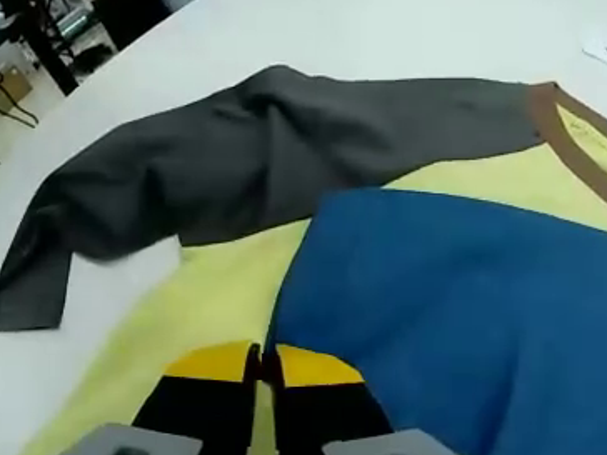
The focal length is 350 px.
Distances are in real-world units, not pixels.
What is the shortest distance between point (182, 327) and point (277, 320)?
0.138 ft

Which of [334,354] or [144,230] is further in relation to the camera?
[144,230]

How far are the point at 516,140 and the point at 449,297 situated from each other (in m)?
0.094

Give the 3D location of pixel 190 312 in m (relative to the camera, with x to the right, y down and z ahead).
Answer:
(-0.047, 0.037, 0.142)

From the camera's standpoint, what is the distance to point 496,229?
13.1 cm

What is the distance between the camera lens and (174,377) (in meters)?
0.086

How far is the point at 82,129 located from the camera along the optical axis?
259 mm

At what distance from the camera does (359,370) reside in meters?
0.115

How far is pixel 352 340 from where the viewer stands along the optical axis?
12.1 centimetres

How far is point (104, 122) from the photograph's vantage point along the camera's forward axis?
255mm

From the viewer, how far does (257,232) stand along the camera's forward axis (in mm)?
156

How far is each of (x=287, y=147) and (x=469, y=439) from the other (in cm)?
14.8

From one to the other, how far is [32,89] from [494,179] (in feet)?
13.066

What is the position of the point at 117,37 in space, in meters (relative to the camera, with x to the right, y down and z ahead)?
(-1.247, -1.285, 1.897)

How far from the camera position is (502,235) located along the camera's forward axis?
0.422 feet

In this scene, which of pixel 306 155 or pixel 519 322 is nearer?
pixel 519 322

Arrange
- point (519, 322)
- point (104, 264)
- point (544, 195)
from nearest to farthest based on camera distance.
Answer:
1. point (519, 322)
2. point (544, 195)
3. point (104, 264)

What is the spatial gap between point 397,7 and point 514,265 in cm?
25.1

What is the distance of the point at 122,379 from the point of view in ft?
0.416

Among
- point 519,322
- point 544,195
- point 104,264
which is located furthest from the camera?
point 104,264

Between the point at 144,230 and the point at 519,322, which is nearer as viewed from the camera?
the point at 519,322

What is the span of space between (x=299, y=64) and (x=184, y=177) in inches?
4.95

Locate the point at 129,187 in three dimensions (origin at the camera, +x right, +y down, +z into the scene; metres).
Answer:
(-0.099, -0.021, 0.183)
